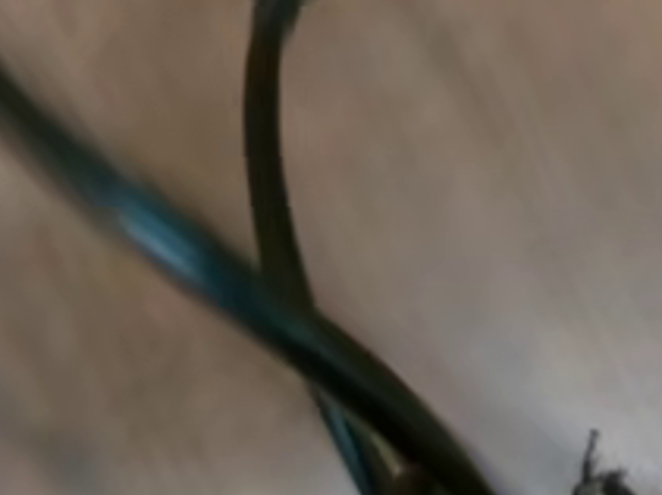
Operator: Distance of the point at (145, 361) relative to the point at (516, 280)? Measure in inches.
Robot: 2.7
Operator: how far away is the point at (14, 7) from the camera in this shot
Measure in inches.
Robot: 7.3
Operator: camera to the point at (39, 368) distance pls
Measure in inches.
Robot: 7.2
